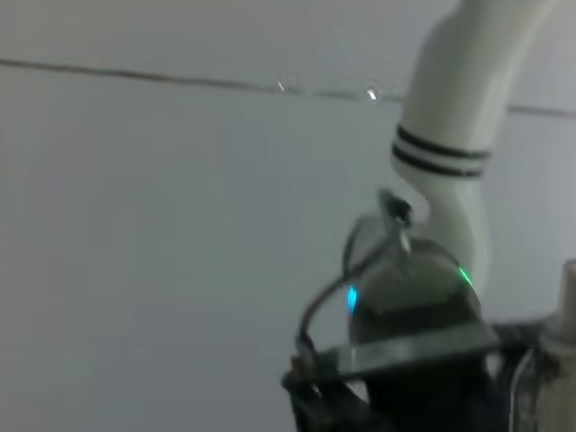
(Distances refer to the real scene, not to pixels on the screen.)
Query: Distance from pixel [223, 368] to pixel [66, 135]?
Result: around 29.4 centimeters
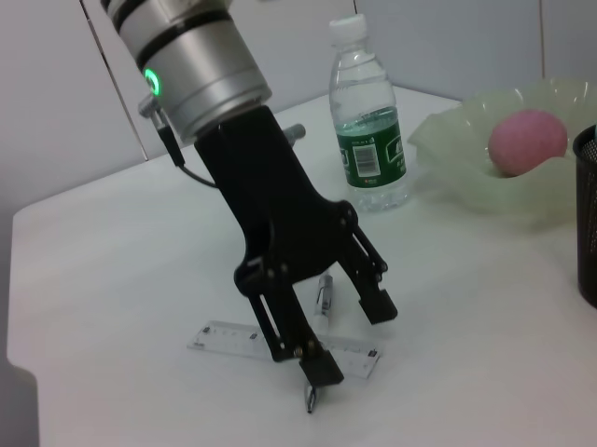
Query: Distance from pixel [146, 169] to pixel [489, 313]?
Result: around 59.2 centimeters
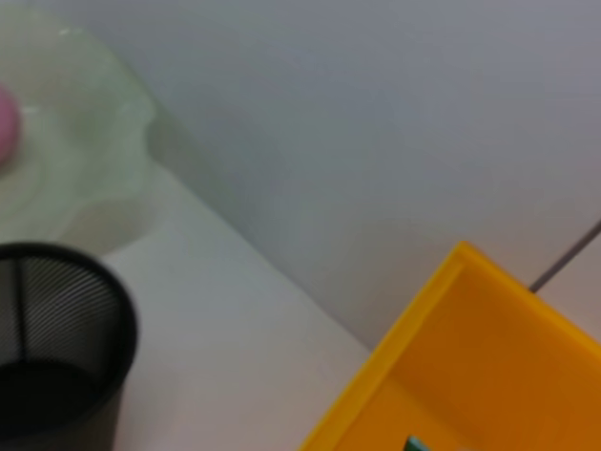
Query: Distance from pixel [394, 397] to pixel [433, 433]?
Result: around 3.1 centimeters
